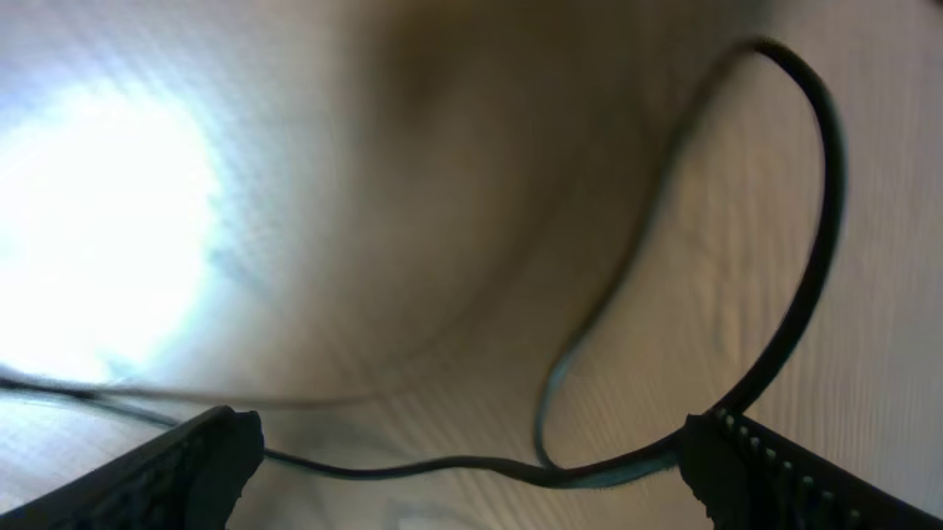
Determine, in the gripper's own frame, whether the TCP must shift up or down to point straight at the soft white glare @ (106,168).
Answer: up
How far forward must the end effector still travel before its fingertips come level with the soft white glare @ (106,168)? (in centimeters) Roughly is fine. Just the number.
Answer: 9
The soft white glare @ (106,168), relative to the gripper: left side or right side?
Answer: left
